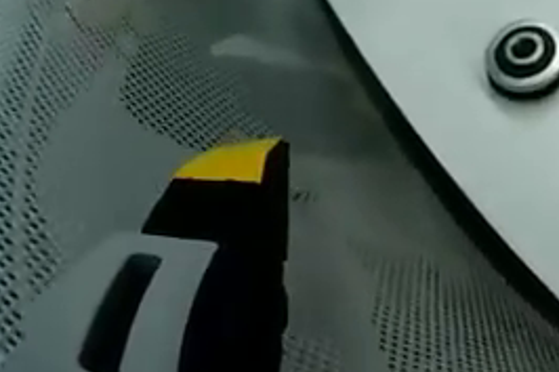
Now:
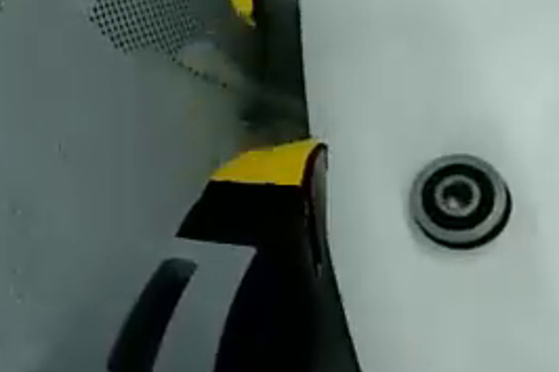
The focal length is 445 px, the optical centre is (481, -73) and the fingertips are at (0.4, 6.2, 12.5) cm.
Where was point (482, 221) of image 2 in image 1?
[550, 63]
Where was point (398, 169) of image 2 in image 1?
[468, 58]
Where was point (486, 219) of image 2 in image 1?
[553, 60]
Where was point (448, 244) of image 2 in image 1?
[529, 96]
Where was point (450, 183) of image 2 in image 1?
[515, 42]
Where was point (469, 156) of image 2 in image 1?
[522, 20]
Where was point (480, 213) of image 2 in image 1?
[547, 56]
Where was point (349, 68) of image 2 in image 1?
[390, 14]
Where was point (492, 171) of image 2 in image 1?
[543, 25]
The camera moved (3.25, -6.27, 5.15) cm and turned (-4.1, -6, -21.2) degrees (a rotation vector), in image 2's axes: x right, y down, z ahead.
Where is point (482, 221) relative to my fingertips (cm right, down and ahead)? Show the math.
Same point in image 1: (550, 63)
Lens distortion: too large to triangulate
Depth ~ 15.6 cm
Right of the camera ~ 0.0 cm
Down from the camera ~ 12.2 cm
From the fingertips = (right, down, depth) - fingertips = (0.0, 12.2, 15.6) - (0.4, 6.2, 12.5) = (-0.4, 6.0, 3.1) cm
Between the fingers? no
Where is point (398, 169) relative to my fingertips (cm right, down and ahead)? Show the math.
Same point in image 1: (468, 58)
Lens distortion: too large to triangulate
Depth ~ 19.2 cm
Right of the camera ~ -4.1 cm
Down from the camera ~ 11.8 cm
From the fingertips = (right, down, depth) - fingertips = (-4.1, 11.8, 19.2) - (0.4, 6.2, 12.5) = (-4.5, 5.6, 6.7) cm
Between the fingers? no
